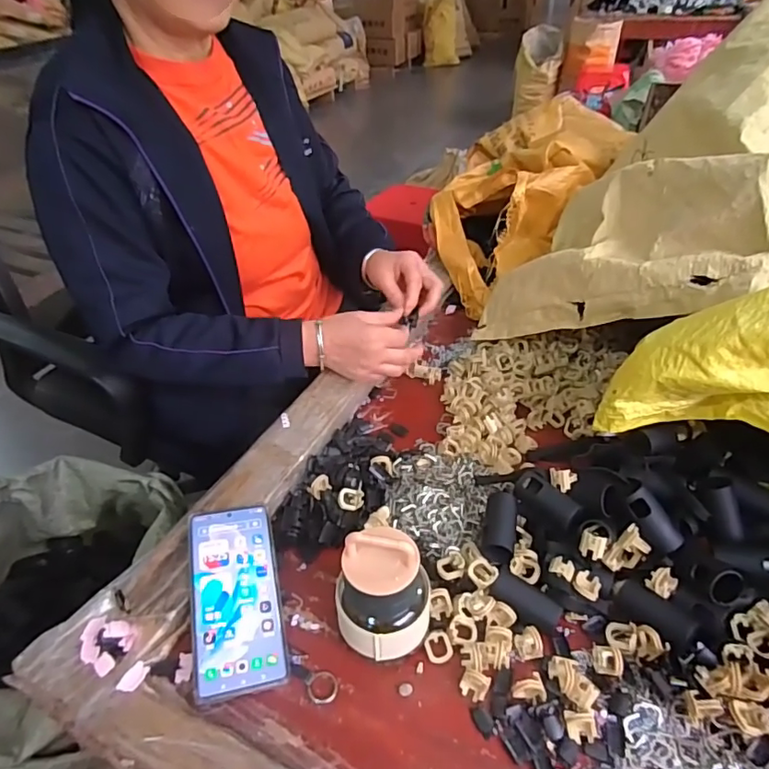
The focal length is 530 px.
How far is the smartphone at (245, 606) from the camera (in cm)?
48.1
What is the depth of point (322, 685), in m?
0.44
